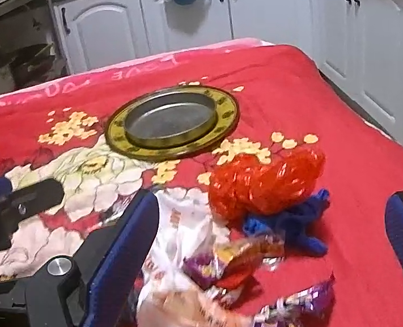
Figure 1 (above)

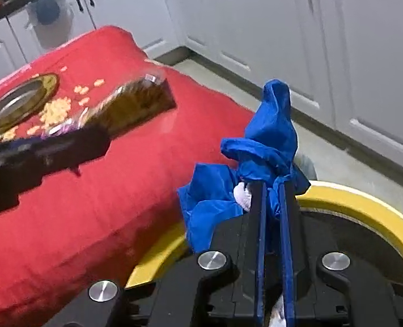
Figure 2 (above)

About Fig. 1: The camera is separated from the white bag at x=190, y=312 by 19.7 centimeters.
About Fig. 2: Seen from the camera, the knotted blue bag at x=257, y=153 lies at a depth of 13.1 centimeters.
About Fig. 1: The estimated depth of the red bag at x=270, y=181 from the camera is 27.1 centimeters.
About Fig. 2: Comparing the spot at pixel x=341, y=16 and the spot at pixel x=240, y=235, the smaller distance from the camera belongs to the spot at pixel x=240, y=235.
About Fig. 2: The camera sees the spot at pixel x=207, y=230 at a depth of 13.6 centimeters.
